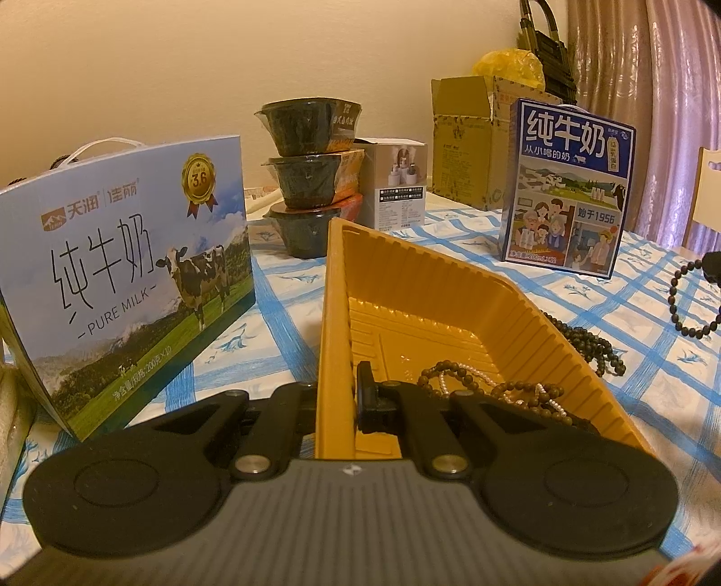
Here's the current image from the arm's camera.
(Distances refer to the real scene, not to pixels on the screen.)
The point at column 567, row 219 and the point at column 506, row 212 sit about 11.3 cm from each other.
In this photo, of the point at column 244, row 227 and the point at column 306, row 46, the one closer to the camera is the point at column 244, row 227.
In camera coordinates, the point at column 483, row 162 has a depth of 87.2 cm.
Given the point at column 354, row 474 and the point at column 567, row 219, the farther one from the lens is the point at column 567, row 219.
From the viewpoint of this photo, the point at column 116, row 196 is 19.4 cm away.
